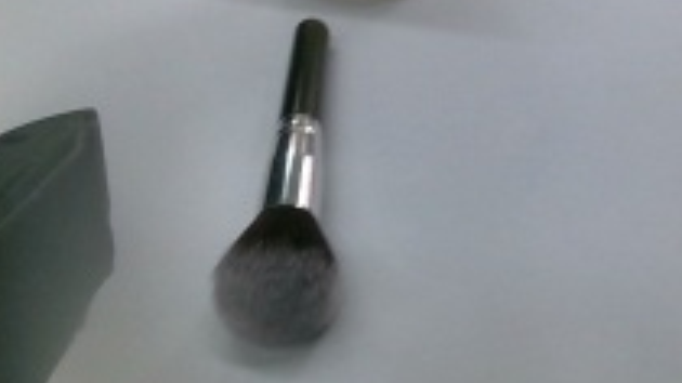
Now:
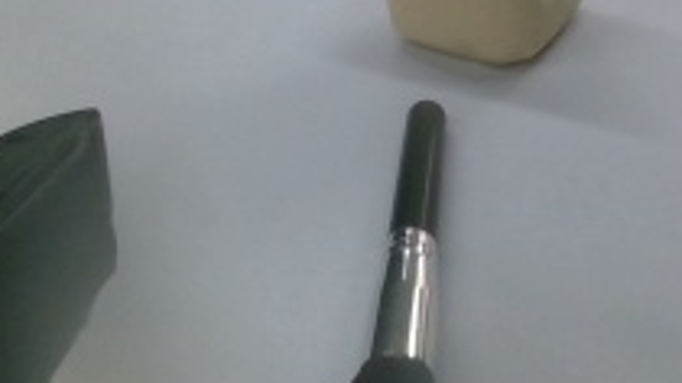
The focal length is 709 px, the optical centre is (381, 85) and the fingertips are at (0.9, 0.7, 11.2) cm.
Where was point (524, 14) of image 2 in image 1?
out of view
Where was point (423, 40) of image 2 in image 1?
out of view
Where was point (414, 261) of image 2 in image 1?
[300, 138]
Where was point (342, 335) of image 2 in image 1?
[241, 209]
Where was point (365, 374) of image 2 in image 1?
[258, 221]
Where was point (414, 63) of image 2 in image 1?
out of view
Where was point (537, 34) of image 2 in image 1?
out of view
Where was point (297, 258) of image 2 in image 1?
[195, 154]
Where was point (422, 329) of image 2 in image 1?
[309, 191]
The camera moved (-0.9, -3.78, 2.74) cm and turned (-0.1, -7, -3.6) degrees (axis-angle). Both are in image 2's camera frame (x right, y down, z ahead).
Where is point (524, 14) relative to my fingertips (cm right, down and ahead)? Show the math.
Same point in image 1: out of view, so can't triangulate
Estimated depth ≈ 31.2 cm
Right of the camera = (x - centre x) * depth / focal length = (524 - 381) * 31.2 / 709 = 6.3 cm
Down from the camera = (y - centre y) * depth / focal length = (14 - 85) * 31.2 / 709 = -3.1 cm
Offset = (right, down, depth) - fingertips = (6.3, -3.1, 31.2) - (0.9, 0.7, 11.2) = (5.4, -3.8, 20.0) cm
Between the fingers? no
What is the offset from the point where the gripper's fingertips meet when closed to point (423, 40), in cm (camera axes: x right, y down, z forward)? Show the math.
Same point in image 1: out of view, so can't triangulate
Estimated depth ≈ 34.5 cm
Right of the camera = (x - centre x) * depth / focal length = (423 - 381) * 34.5 / 709 = 2.0 cm
Down from the camera = (y - centre y) * depth / focal length = (40 - 85) * 34.5 / 709 = -2.2 cm
Offset = (right, down, depth) - fingertips = (2.0, -2.2, 34.5) - (0.9, 0.7, 11.2) = (1.1, -2.9, 23.3) cm
Between the fingers? no
